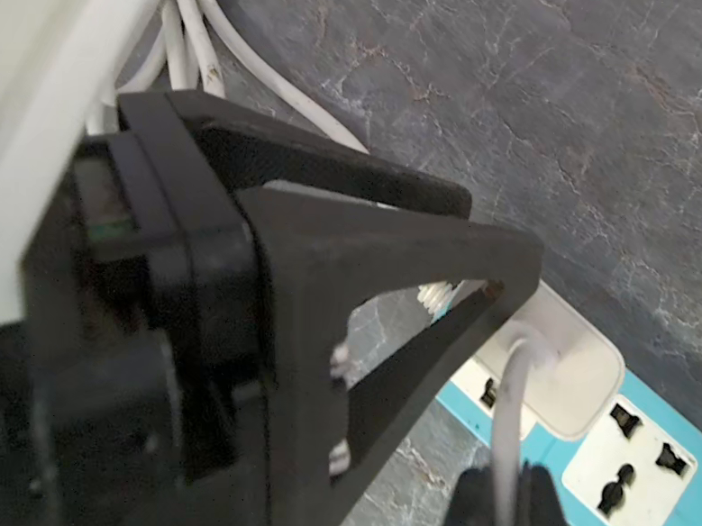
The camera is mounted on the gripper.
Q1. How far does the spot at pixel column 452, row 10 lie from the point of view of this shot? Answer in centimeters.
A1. 25.6 centimeters.

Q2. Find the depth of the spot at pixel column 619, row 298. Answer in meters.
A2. 0.224 meters.

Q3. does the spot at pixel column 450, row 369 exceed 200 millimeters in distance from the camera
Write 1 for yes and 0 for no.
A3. 0

